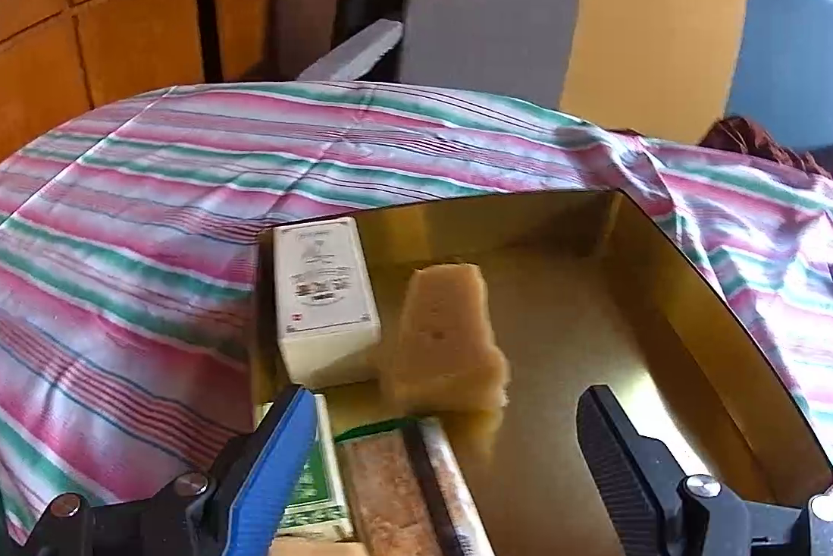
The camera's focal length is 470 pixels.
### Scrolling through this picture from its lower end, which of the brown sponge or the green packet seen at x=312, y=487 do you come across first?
the green packet

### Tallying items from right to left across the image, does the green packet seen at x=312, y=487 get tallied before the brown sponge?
no

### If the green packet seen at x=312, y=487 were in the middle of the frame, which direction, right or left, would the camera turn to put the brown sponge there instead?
right

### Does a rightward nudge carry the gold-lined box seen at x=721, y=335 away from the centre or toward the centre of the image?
away from the centre

